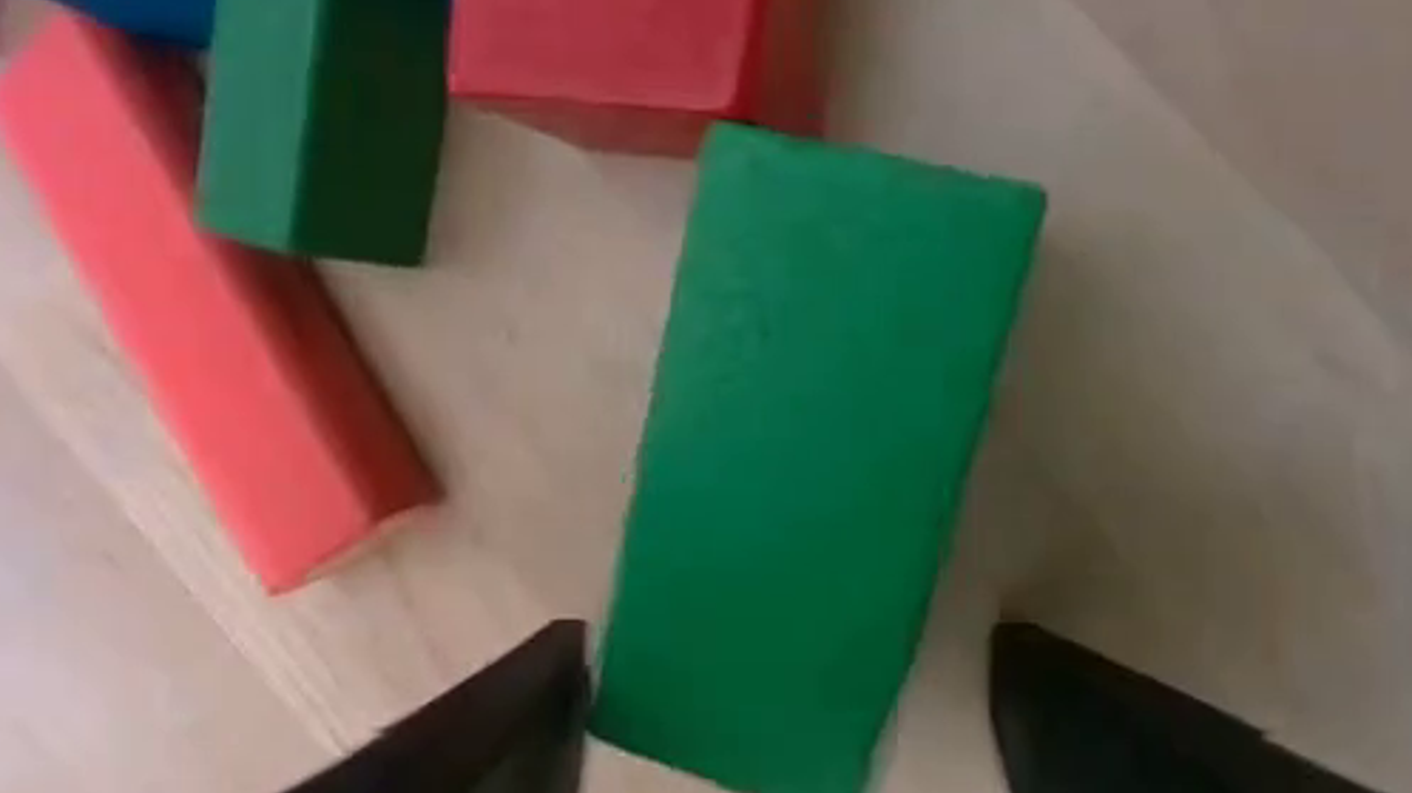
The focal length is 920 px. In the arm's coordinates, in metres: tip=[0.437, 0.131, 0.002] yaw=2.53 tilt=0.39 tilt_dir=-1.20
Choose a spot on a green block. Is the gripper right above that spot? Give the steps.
Green block: at (859, 251)
Where the gripper would land: (808, 664)
Gap right in the picture ≈ 0.011 m
Gap up in the picture ≈ 0.044 m
Picture right, in the arm's axes = (cos(yaw), sin(yaw)) = (cos(2.53), sin(2.53)) = (-0.819, 0.574)
Picture up, in the arm's axes = (-sin(yaw), cos(yaw)) = (-0.574, -0.819)
Move = gap right * picture right + gap up * picture up = 0.011 * (-0.819, 0.574) + 0.044 * (-0.574, -0.819) = (-0.034, -0.030) m
New position = tip + move = (0.437, 0.131) + (-0.034, -0.030) = (0.403, 0.101) m
Distance to move = sqrt((-0.034)^2 + (-0.030)^2) = 0.045 m
Lined up (within 0.02 m)? 0.045 >= 0.02, so no
